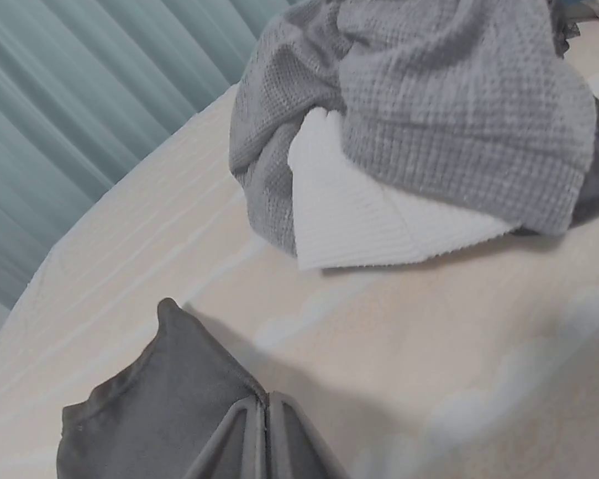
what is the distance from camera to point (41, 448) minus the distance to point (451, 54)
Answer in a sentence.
Point (41, 448) is farther by 84mm.

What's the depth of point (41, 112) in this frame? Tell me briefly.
Close to 957mm.

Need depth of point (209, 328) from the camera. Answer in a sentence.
I'd estimate 165mm.

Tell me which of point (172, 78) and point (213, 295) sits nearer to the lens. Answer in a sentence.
Point (213, 295) sits closer.

